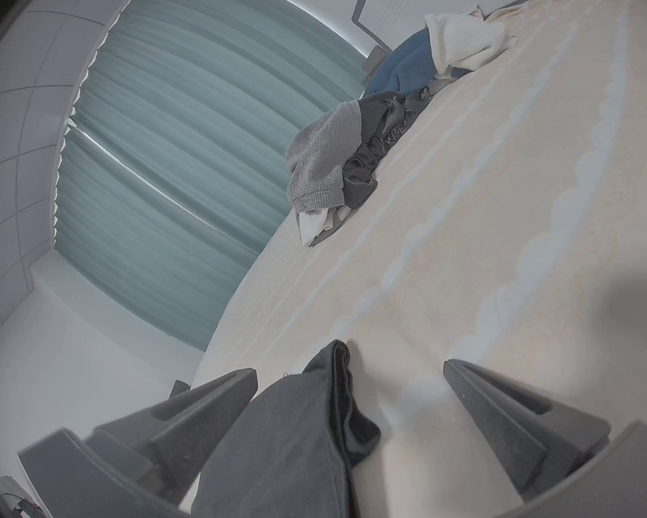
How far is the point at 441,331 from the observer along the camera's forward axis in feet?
0.270

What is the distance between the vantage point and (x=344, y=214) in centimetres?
28.1

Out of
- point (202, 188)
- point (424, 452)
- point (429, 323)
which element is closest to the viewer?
point (424, 452)

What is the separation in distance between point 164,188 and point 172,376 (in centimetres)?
191.2

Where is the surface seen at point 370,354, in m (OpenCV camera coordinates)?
(0.027, 0.056, 0.112)

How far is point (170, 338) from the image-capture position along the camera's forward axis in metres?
2.103

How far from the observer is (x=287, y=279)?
14.37 inches

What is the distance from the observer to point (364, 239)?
20.1cm

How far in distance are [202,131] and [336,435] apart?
1.762 m

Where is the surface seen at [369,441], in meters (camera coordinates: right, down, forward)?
(0.020, 0.085, 0.075)

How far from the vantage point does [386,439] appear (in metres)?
0.071

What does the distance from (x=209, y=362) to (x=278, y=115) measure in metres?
1.492

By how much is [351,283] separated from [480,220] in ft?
0.366

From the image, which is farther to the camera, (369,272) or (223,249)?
(223,249)

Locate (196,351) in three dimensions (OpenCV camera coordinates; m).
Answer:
(-1.592, 1.111, 2.213)

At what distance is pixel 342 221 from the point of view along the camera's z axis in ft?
0.938

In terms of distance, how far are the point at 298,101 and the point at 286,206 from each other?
0.751 metres

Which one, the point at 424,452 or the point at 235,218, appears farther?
the point at 235,218

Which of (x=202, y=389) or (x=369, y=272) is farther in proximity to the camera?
(x=369, y=272)

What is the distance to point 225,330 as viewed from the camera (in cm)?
83.2

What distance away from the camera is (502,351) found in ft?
0.179

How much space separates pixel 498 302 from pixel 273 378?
0.215 m

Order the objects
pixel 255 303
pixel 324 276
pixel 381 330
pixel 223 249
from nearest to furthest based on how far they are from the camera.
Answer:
pixel 381 330 → pixel 324 276 → pixel 255 303 → pixel 223 249
